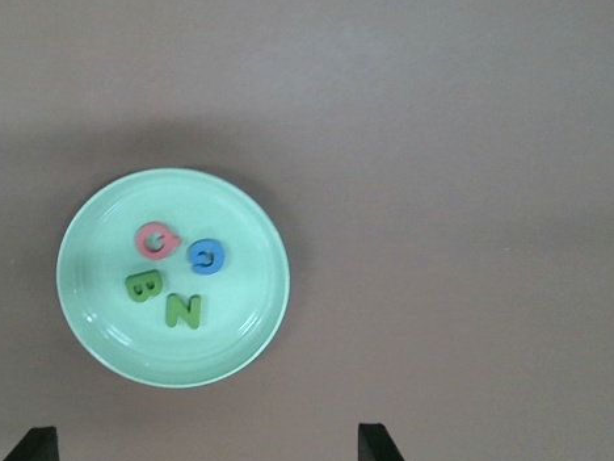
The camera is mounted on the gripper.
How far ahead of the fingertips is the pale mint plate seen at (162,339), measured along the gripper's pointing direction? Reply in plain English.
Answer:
The axial distance from the jaws to the pale mint plate seen at (162,339) is 0.300m.
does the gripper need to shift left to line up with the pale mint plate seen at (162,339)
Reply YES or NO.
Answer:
YES.
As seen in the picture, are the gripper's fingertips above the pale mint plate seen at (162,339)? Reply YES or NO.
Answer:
NO.
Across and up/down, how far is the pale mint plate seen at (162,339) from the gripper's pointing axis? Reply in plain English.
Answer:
To center the pale mint plate seen at (162,339) on the tool axis, the gripper moves 0.060m left and 0.058m down.
